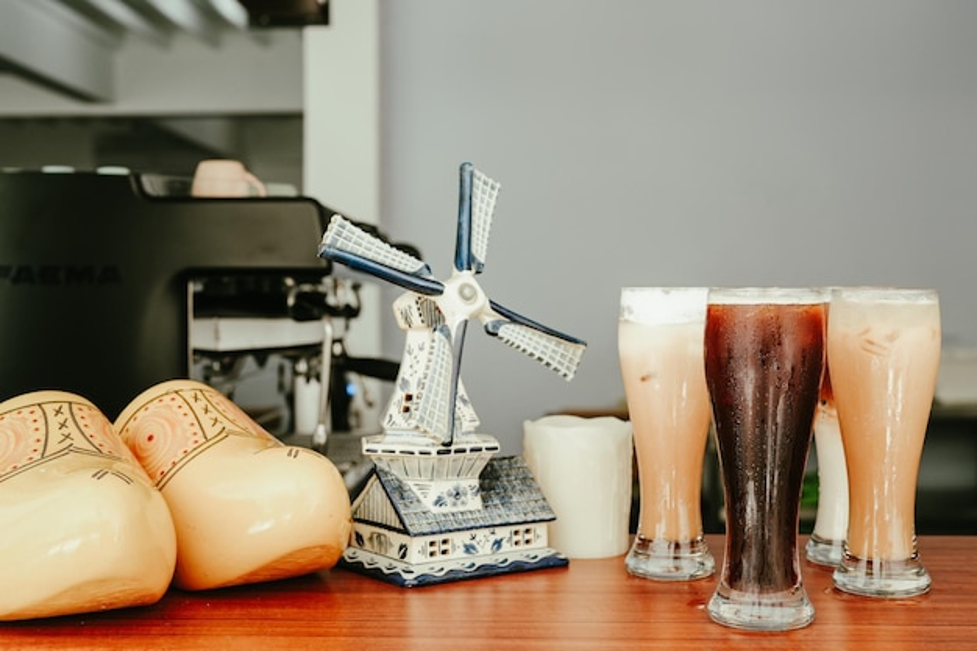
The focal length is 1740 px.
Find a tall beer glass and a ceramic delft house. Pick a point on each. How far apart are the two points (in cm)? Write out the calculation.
Tall beer glass: at (762, 444), depth ~ 102.1 cm
Ceramic delft house: at (439, 422), depth ~ 114.2 cm
Difference across the image ~ 19.3 cm
Depth difference = 114.2 - 102.1 = 12.1 cm
Distance = sqrt(difference across the image**2 + depth difference**2) = sqrt(19.3**2 + 12.1**2) = 22.8 cm
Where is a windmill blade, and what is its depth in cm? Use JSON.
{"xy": [376, 258], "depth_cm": 115.2}
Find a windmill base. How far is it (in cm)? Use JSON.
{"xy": [448, 567], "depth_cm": 111.5}
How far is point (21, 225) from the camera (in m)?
1.555
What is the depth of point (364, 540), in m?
1.159
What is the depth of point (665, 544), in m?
1.144
